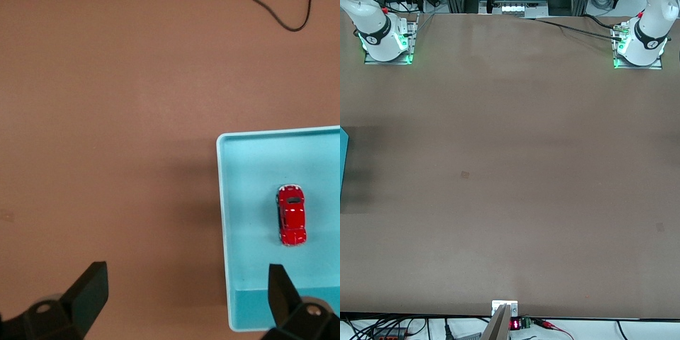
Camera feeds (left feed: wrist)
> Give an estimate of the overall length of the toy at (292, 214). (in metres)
0.108 m.
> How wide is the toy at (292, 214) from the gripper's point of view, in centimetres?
4.3 cm.
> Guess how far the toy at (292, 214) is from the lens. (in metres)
0.468 m.
